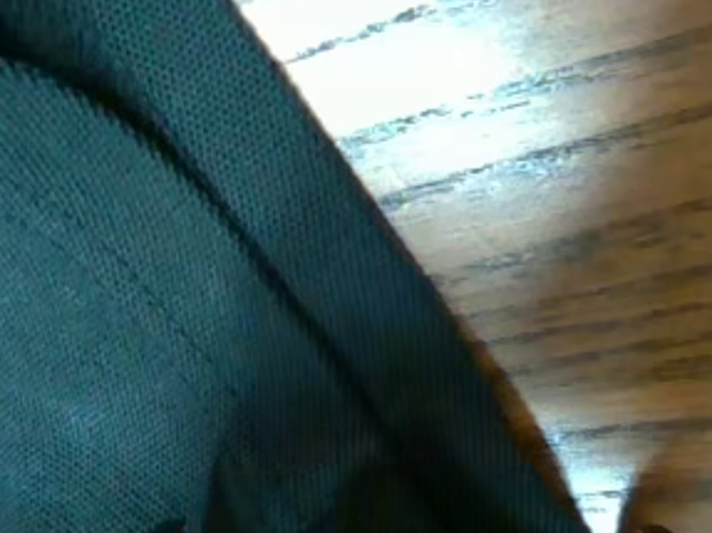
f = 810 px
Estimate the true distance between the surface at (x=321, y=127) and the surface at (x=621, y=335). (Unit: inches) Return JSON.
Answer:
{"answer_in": 1.6}
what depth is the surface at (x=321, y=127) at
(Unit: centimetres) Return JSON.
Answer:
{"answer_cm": 8.9}
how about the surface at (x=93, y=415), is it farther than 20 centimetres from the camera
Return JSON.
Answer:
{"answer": false}
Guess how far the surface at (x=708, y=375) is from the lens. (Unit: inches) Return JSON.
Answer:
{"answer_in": 3.4}
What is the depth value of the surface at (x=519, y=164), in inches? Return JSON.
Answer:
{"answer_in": 3.3}
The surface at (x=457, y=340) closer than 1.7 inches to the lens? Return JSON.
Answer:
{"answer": false}
